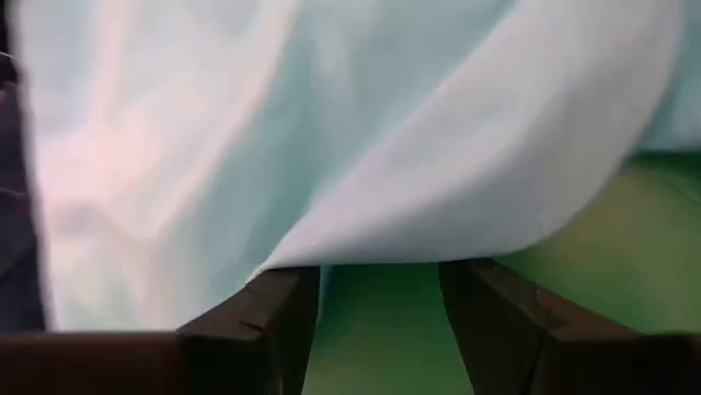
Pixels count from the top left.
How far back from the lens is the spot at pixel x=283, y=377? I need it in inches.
From the lens, the spot at pixel x=283, y=377 is about 2.6 inches away.
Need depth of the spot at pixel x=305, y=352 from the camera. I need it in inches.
The spot at pixel x=305, y=352 sits 3.3 inches from the camera.
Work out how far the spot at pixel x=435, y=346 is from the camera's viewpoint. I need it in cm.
From where the picture was taken, the spot at pixel x=435, y=346 is about 13.2 centimeters away.
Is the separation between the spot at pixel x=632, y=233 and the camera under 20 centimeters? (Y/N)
Y.
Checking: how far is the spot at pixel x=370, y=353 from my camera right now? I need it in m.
The camera sees the spot at pixel x=370, y=353 at a depth of 0.138 meters.
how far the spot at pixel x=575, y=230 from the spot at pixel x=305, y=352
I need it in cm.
A straight line from the spot at pixel x=575, y=230 to the spot at pixel x=305, y=352 would be 10.1 centimeters long.
